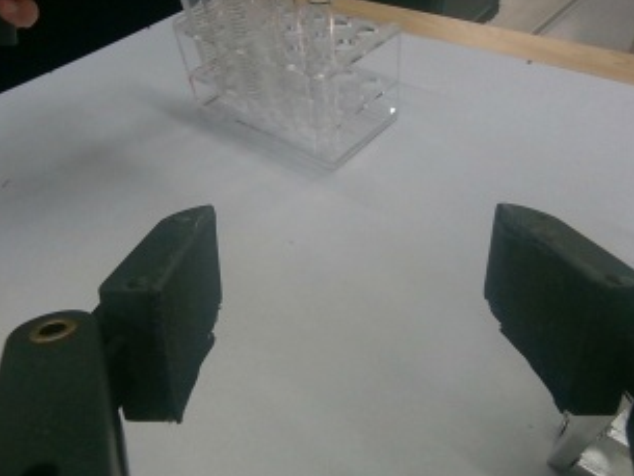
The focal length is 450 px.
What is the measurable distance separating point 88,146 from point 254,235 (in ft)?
0.605

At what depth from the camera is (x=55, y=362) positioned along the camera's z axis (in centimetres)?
6.2

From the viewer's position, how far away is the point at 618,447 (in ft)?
0.476

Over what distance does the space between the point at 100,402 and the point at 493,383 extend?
0.189m

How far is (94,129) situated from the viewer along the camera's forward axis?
1.262ft

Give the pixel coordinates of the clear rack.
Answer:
[298,86]

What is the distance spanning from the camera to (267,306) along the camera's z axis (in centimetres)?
24.5

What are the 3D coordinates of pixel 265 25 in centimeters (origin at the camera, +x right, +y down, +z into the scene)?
(-3.3, -13.6, 29.1)

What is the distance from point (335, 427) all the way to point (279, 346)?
0.163ft

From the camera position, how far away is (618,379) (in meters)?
0.073

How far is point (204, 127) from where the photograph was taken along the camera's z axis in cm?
37.2

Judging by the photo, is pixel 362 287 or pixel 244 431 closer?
pixel 244 431

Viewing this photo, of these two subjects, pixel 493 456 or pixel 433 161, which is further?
pixel 433 161

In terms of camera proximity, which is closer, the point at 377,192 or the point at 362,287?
the point at 362,287

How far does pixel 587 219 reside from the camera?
26.6 centimetres

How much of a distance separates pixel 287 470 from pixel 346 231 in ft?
0.454

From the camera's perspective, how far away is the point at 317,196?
0.989 feet

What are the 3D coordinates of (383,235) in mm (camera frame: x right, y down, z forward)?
(40, -1, 273)
